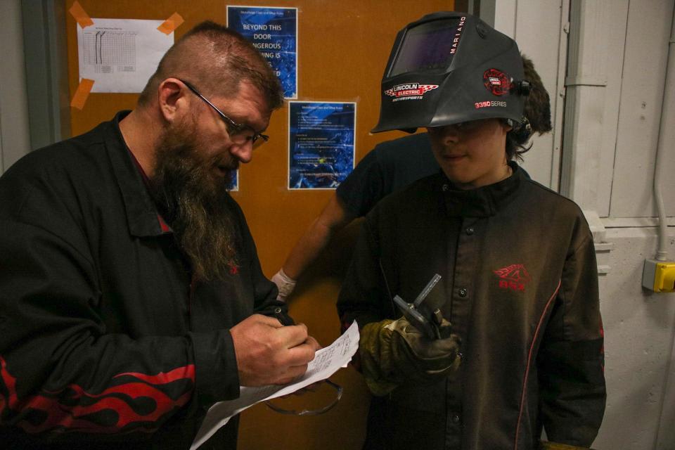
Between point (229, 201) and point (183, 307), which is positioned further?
point (229, 201)

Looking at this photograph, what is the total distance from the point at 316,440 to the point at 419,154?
1.41m

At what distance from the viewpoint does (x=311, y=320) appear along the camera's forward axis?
2.12 m

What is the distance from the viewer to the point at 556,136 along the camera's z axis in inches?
75.8

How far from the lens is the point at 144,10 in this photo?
184cm

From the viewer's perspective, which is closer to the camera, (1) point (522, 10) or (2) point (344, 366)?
(2) point (344, 366)

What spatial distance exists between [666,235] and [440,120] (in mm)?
1518

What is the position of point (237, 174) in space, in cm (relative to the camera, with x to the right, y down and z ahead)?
(-43, -22, 200)

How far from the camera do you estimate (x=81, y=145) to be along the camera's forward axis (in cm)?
107

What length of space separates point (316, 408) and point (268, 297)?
921 millimetres

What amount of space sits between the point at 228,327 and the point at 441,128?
2.43 ft

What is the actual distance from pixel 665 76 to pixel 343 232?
4.96 ft

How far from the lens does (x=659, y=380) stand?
6.80ft

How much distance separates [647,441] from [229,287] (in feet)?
6.79

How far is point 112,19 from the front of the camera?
183 centimetres

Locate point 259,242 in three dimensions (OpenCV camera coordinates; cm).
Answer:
(-35, 8, 207)

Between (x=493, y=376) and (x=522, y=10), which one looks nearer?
(x=493, y=376)

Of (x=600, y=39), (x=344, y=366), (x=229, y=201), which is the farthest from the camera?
(x=600, y=39)

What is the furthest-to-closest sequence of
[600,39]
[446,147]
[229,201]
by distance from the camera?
[600,39] > [229,201] > [446,147]

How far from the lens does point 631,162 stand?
6.49 feet

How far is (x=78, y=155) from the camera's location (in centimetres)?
104

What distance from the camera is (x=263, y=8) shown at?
1.89 m

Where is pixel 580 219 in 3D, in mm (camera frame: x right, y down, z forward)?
(636, -16, 1214)
